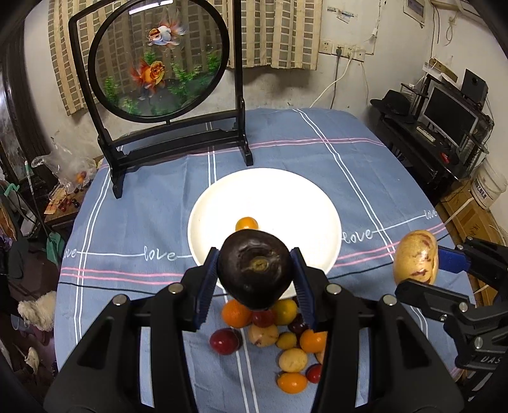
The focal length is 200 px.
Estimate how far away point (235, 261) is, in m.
0.10
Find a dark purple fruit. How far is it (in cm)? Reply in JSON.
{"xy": [254, 264], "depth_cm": 10.1}
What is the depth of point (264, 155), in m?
0.47
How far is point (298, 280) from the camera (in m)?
0.09
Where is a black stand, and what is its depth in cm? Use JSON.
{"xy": [120, 162], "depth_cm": 41.2}
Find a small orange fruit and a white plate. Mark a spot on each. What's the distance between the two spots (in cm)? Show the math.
Small orange fruit: at (237, 316), depth ≈ 21.7 cm
White plate: at (288, 207), depth ≈ 36.2 cm
Difference across the image ≈ 16.0 cm
Depth difference = 36.2 - 21.7 = 14.5 cm
Straight-line distance = sqrt(difference across the image^2 + depth difference^2) = sqrt(16.0^2 + 14.5^2) = 21.6 cm
